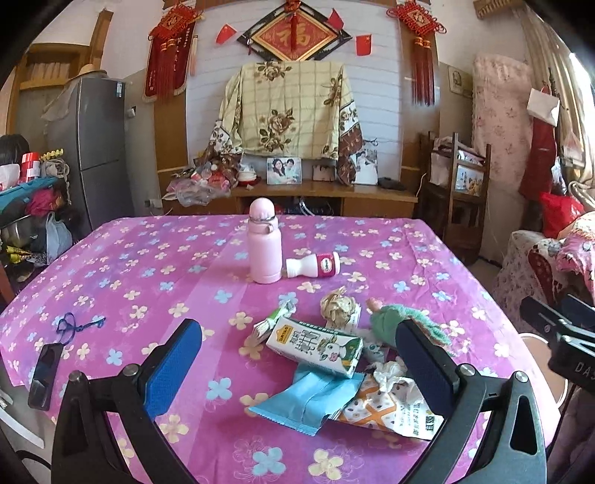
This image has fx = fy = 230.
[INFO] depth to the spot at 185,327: 9.8 centimetres
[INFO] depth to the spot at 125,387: 5.1 centimetres
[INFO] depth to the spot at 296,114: 138.8 centimetres
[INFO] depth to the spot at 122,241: 66.9 centimetres
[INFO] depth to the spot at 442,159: 127.6 centimetres
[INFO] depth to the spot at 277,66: 120.4 centimetres
